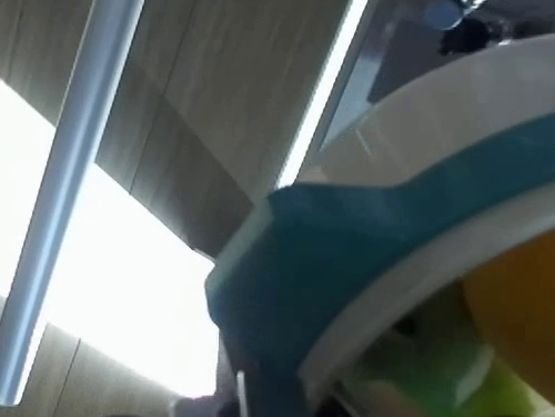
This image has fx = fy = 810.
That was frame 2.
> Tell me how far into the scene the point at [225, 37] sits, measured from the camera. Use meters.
3.69m
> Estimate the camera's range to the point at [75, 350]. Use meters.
3.56m
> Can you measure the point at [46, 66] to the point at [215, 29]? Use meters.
1.26m
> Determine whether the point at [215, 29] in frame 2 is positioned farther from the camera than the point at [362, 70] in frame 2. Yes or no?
no
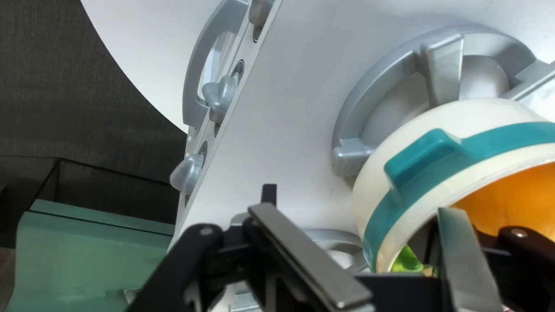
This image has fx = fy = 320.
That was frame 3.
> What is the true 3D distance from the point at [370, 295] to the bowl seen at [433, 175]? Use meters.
0.08m
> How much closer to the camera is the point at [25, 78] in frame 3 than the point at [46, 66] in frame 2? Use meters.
1.21m
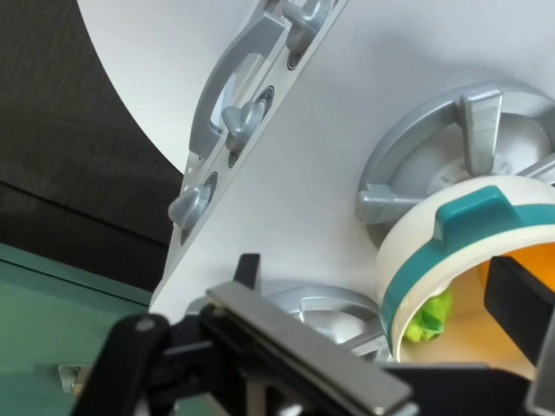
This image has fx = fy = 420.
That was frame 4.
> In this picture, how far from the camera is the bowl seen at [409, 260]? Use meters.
0.20m
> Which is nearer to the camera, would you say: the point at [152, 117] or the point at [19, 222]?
the point at [152, 117]
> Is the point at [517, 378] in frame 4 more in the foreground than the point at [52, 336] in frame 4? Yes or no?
yes
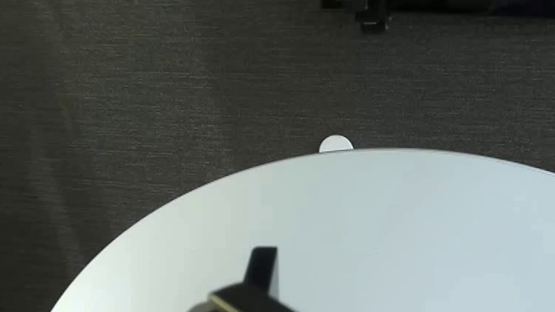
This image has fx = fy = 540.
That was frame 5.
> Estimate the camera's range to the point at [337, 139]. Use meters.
1.27m
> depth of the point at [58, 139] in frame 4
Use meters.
1.49m
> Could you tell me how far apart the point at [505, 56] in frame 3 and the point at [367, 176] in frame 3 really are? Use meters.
0.10m
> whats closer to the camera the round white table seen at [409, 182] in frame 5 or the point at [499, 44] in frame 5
the round white table seen at [409, 182] in frame 5
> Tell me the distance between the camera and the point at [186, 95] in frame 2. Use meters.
3.65m
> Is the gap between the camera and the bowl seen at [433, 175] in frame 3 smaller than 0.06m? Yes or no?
no
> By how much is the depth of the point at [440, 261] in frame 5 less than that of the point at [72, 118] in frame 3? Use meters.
0.89m
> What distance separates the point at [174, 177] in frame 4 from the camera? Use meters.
1.61m
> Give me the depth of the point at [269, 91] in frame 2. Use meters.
4.10m
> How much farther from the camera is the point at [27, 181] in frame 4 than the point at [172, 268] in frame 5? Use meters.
1.00m
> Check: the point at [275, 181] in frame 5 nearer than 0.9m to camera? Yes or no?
yes
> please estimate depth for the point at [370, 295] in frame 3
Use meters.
0.07m
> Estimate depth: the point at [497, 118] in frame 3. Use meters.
0.14m
